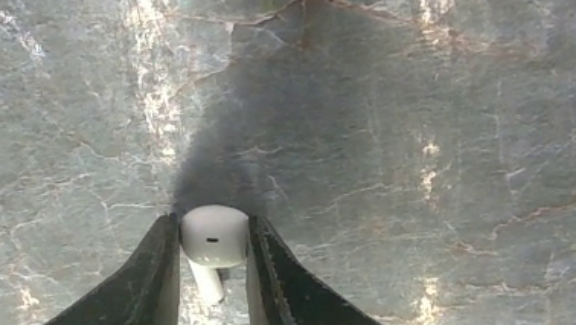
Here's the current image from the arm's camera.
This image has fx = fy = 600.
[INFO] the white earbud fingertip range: 0.1 inches.
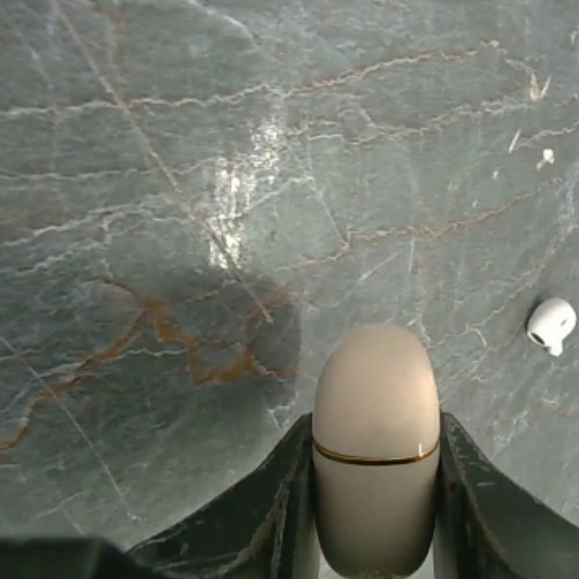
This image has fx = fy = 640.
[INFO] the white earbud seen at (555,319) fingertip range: 4.2 inches.
